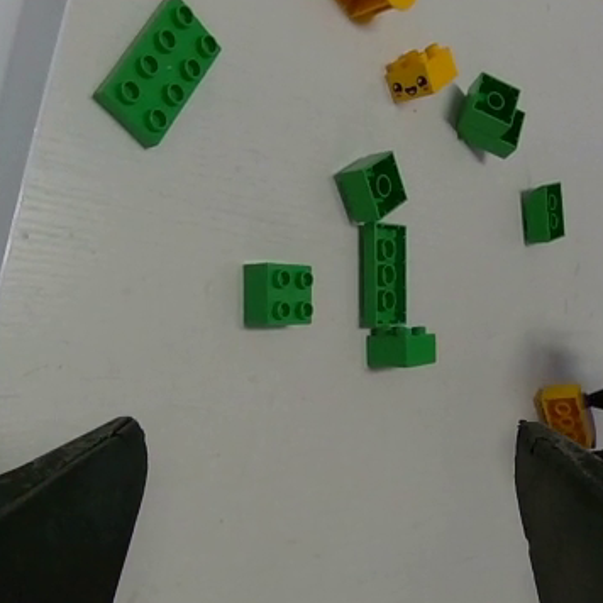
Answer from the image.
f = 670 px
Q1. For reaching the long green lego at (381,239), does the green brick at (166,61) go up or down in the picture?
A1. down

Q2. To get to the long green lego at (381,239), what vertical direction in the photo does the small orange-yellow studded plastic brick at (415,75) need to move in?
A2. down

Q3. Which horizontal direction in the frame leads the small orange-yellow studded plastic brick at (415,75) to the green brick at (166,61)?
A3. left

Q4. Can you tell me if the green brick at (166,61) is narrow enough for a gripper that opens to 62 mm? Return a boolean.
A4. true

